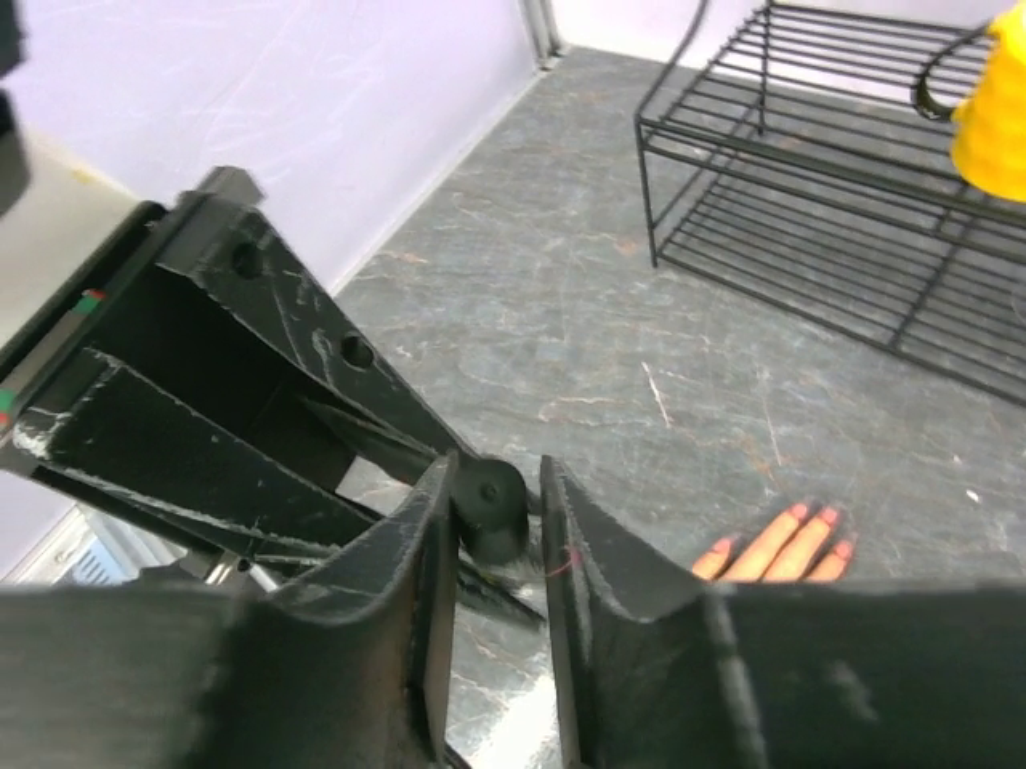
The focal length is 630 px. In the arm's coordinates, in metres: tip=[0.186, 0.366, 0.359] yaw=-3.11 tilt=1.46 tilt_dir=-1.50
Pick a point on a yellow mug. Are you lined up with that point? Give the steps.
Yellow mug: pixel (988, 148)
Where the gripper would land if it went straight down: (655, 683)
Error right in the picture ~ 0.245 m
Error up in the picture ~ 0.249 m
Picture right, in the arm's axes = (cos(yaw), sin(yaw)) = (cos(-3.11), sin(-3.11)) = (-1.000, -0.032)
Picture up, in the arm's axes = (-sin(yaw), cos(yaw)) = (0.032, -1.000)
Move = error right * picture right + error up * picture up = 0.245 * (-1.000, -0.032) + 0.249 * (0.032, -1.000) = (-0.237, -0.257) m
Target = tip + move = (0.186, 0.366) + (-0.237, -0.257) = (-0.051, 0.109) m
Distance to move = sqrt((-0.237)**2 + (-0.257)**2) = 0.350 m
Lined up (within 0.02 m)? 0.350 >= 0.02, so no
